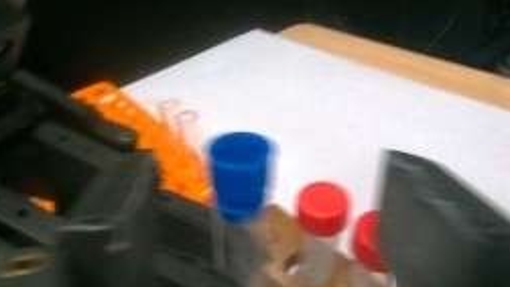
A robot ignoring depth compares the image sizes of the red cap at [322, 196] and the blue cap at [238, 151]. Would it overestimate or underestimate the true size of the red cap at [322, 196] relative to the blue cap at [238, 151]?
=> underestimate
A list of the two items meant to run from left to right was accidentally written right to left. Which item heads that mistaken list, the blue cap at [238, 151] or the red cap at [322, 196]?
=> the red cap
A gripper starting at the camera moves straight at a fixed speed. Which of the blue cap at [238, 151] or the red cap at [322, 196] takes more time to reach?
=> the red cap
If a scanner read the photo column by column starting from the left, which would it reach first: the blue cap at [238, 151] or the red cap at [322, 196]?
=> the blue cap
